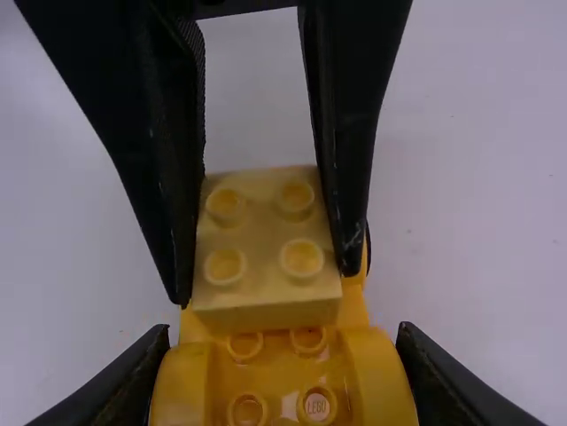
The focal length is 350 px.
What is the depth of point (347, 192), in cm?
6.7
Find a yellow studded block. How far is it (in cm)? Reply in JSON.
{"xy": [267, 272], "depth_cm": 7.8}
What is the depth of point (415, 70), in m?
0.195
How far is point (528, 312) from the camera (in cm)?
11.5
